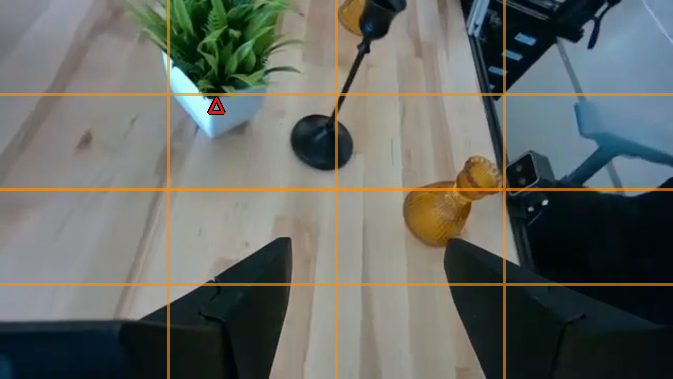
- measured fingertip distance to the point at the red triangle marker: 224 millimeters.
